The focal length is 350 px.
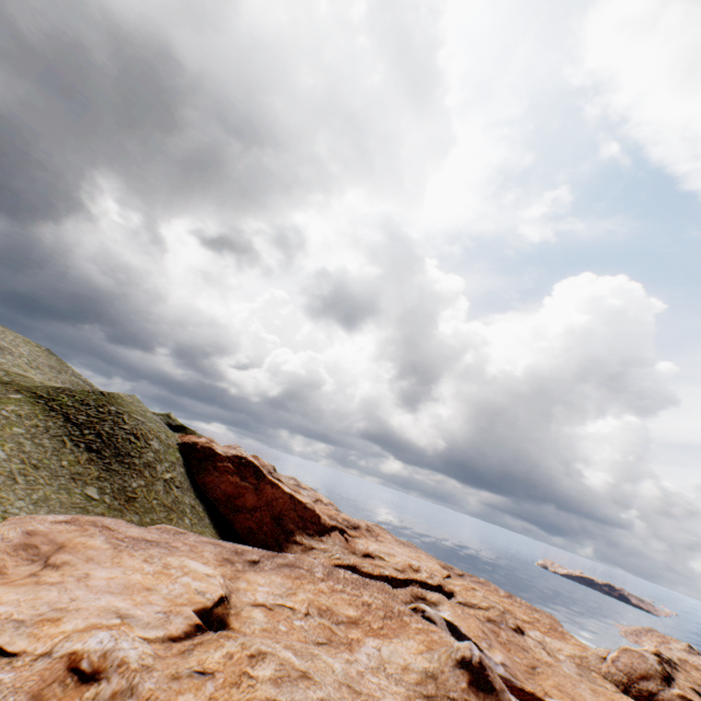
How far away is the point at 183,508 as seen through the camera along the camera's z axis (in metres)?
38.0

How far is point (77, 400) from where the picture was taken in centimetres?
4006

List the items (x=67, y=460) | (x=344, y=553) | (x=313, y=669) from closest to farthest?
(x=313, y=669)
(x=67, y=460)
(x=344, y=553)

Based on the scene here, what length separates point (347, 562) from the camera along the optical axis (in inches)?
1786

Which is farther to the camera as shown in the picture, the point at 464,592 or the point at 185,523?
the point at 464,592

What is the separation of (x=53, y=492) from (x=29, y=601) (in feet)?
44.5

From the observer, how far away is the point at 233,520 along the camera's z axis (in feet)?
146

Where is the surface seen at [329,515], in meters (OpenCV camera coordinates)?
(-3.36, 25.96, 55.19)

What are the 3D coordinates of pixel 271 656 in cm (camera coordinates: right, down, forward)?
(-386, 1489, 1705)

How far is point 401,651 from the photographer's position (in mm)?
26375

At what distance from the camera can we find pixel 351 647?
25.1 meters

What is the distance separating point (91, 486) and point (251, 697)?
2587 cm

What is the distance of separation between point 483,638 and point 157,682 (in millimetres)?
31724

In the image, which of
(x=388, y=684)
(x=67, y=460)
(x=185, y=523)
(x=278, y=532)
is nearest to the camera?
(x=388, y=684)

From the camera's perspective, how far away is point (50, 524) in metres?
23.3

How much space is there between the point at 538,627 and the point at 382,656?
47649 mm

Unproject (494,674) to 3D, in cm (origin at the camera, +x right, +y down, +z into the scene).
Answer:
(1018, 2287, 2477)

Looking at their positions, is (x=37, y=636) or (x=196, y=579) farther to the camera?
(x=196, y=579)

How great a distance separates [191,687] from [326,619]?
52.6ft

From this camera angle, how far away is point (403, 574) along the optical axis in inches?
1813

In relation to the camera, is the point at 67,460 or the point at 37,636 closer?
the point at 37,636

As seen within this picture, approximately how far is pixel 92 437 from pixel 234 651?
29.4m

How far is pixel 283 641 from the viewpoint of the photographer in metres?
22.6
